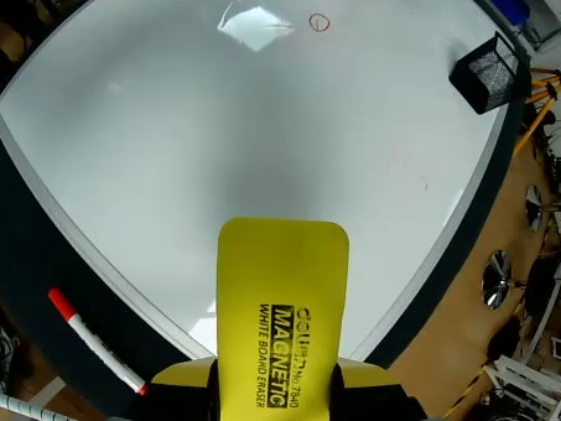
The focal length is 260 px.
Guess how far the yellow eraser at (x=281, y=305) is from the lens. Use centimetres. A rough figure will do.
=> ~8 cm
i need the depth for the surface at (x=198, y=76)
Use centimetres. A rough figure will do.
=> ~22 cm
Estimate, in the real 3D scene, the distance from the surface at (x=211, y=107) to the surface at (x=134, y=140). Use centimetres. A rough figure will do.
=> ~8 cm
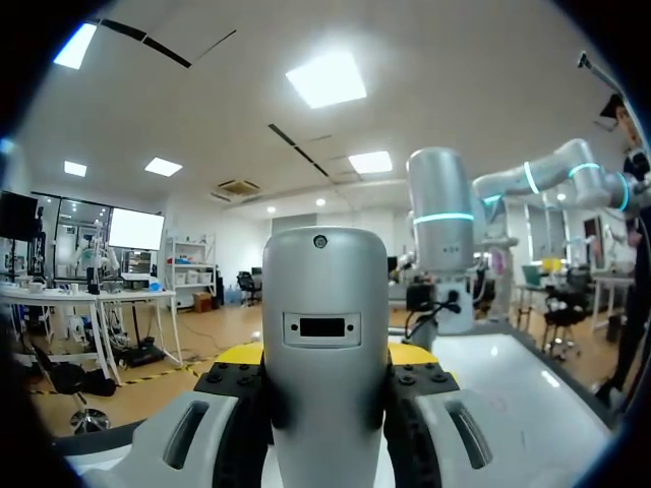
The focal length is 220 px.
Guess how far the surface at (x=380, y=161) is from the lens. Use centimetres. A rough figure will do.
=> ~316 cm
i need the depth for the surface at (x=208, y=280)
Use centimetres. A rough figure will do.
=> ~435 cm
Estimate, in the real 3D scene, the distance from the surface at (x=178, y=271) to the surface at (x=276, y=79). Use centimetres. A rough figure will do.
=> ~409 cm
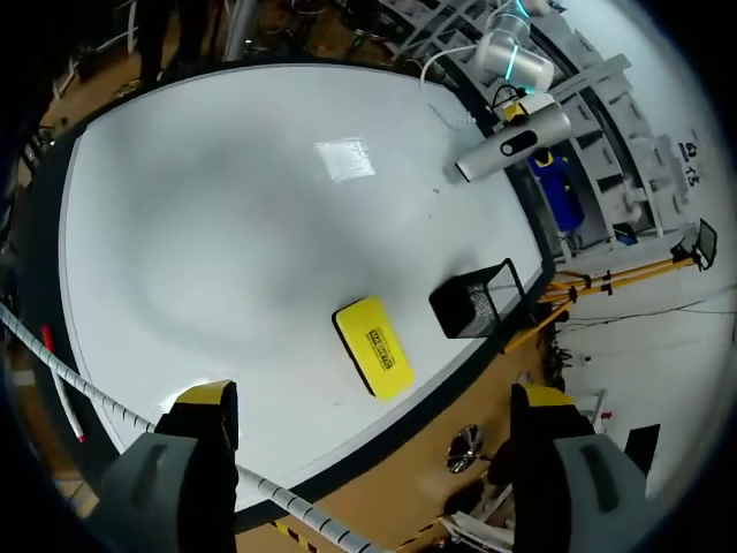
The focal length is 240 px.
Guess how far the eraser at (x=373, y=345) is from the lens. Use centimetres. A rough figure will do.
=> ~24 cm
i need the depth for the probe at (x=507, y=148)
Use centimetres. A rough figure will do.
=> ~25 cm
Estimate, in the real 3D scene, the distance from the surface at (x=271, y=197) to the eraser at (x=373, y=345). Use centimetres. A rough figure will do.
=> ~20 cm
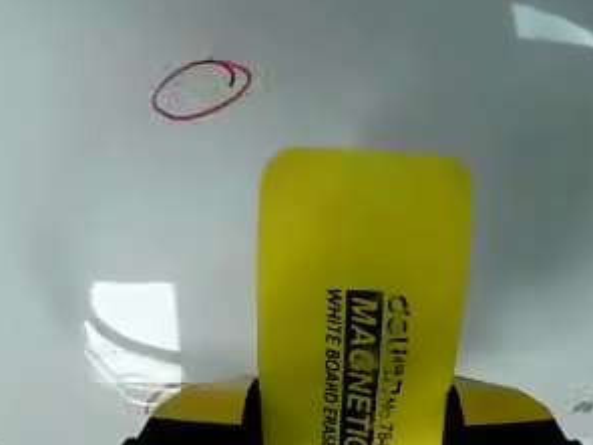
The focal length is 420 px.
Guess how far the eraser at (x=362, y=252) is from the lens. Use centimetres. A rough figure will do.
=> ~9 cm
i need the depth for the surface at (x=49, y=31)
Use centimetres. A rough figure will do.
=> ~19 cm
Estimate, in the real 3D scene, the distance from the surface at (x=189, y=29) to the eraser at (x=362, y=252). Use centimetres. A rough figure will do.
=> ~15 cm
